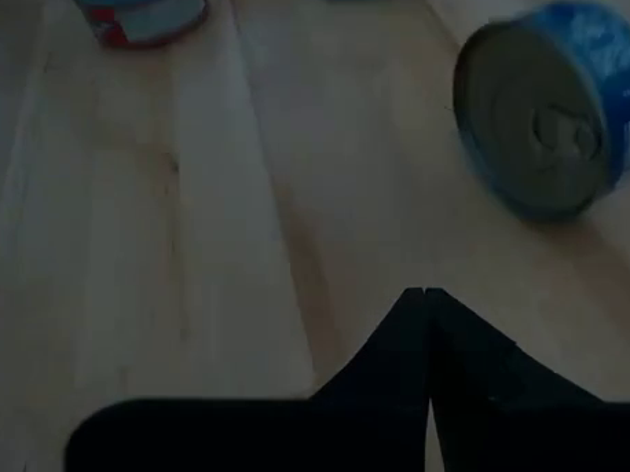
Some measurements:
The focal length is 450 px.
Input: What is the lateral distance, with direction, from the gripper tips to the red-labelled can at (140, 10)? In inches, please. Count right as positive.
Output: -6.6
Input: how far r the fingers from the blue-labelled tin at (560, 101)
In inches, please.
Output: 3.8
Input: Measure how far the red-labelled can at (140, 10) sits above or below the gripper's centerline in the wrist view. In inches, please. Positive means down.
Output: -3.4
